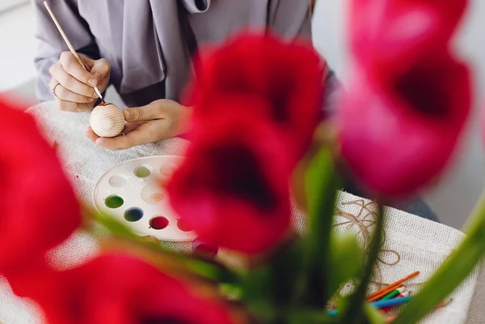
distance camera to the plastic paint palette (cm): 104.5
point-to-point distance the blue pencil located at (378, 304)–the plastic paint palette located at (142, 197) (cm): 35.6
the plastic paint palette_width (cm): 14.7
